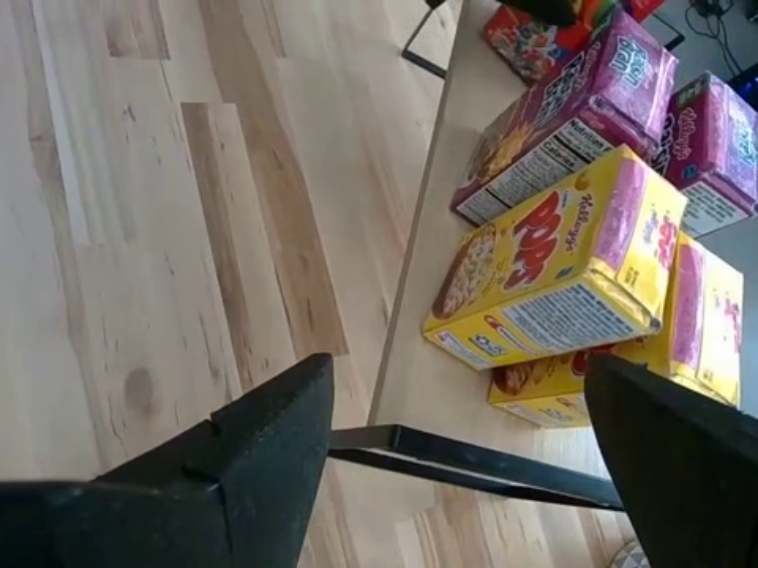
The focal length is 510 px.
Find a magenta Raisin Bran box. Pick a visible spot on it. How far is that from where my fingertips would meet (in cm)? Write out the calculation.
Where the fingertips would meet: pixel (468, 371), depth ~ 10.9 cm
Magenta Raisin Bran box: pixel (591, 109), depth ~ 22.2 cm
Ahead = object depth - fingertip depth = 22.2 - 10.9 = 11.3 cm
Right of the fingertips ~ 6.5 cm
Down from the fingertips ~ -9.5 cm
Total distance = sqrt(ahead**2 + right**2 + down**2) = sqrt(11.3**2 + 6.5**2 + (-9.5)**2) = 16.1 cm
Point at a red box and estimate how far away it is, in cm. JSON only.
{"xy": [536, 46], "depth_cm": 37.1}
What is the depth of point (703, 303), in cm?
21.1
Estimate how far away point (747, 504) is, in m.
0.061
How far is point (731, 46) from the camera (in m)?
2.782
